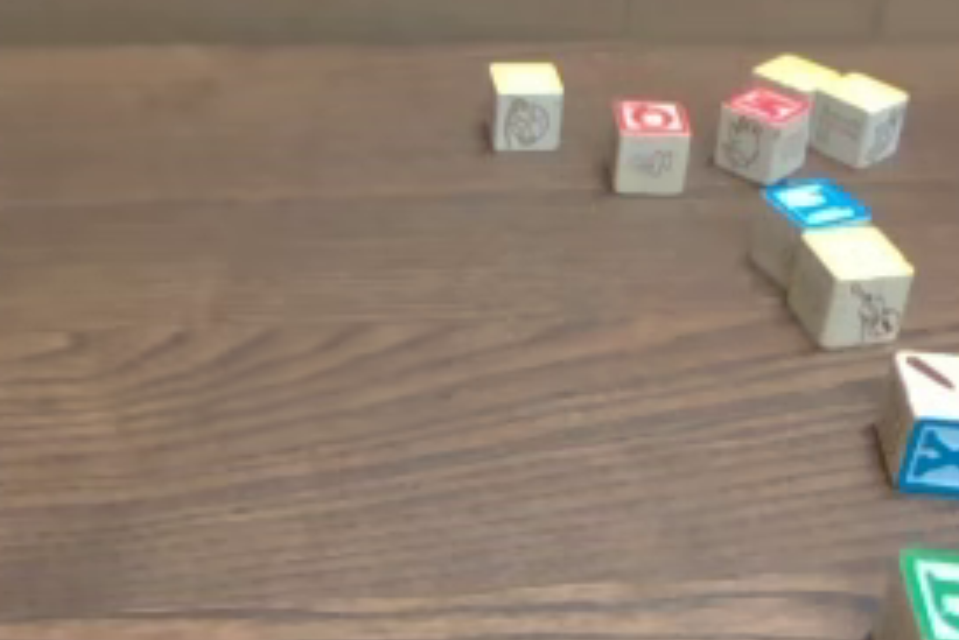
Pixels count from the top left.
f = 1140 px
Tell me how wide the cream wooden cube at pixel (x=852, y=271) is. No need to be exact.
~4 centimetres.
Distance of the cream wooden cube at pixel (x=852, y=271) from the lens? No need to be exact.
~39 centimetres.
